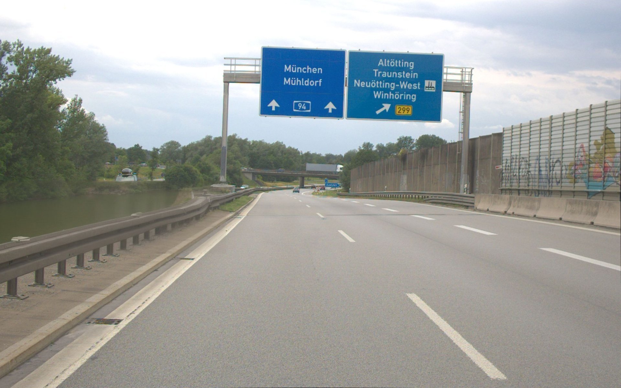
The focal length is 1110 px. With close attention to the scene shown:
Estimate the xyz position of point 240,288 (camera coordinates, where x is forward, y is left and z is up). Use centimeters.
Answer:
(1531, 93, -135)

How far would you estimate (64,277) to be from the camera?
14.6m

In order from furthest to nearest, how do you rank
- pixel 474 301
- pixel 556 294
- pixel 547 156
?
1. pixel 547 156
2. pixel 556 294
3. pixel 474 301

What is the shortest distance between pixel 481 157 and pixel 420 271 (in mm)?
52850

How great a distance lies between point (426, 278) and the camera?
17.3 metres

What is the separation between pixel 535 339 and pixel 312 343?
2198mm

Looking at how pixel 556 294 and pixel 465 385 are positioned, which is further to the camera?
pixel 556 294

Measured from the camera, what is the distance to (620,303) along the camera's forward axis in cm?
1393

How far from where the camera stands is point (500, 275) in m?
17.8

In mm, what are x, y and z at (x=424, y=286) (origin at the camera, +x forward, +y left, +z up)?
(15858, -1668, -1379)

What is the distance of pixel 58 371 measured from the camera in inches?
346

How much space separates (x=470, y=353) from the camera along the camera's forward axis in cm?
983

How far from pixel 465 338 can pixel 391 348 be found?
0.95 m

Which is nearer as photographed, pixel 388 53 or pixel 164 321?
pixel 164 321

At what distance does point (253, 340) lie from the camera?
10.6m

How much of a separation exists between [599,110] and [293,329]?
32.8 meters

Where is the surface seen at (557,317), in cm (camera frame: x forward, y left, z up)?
(1249, -281, -142)

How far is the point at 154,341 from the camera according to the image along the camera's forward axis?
10.4 meters

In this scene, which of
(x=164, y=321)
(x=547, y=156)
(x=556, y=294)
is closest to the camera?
(x=164, y=321)

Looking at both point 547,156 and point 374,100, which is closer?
point 547,156

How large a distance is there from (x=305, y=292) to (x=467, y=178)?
201 feet

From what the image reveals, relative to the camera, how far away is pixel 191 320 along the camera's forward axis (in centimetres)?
1195

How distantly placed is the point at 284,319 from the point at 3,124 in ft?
222
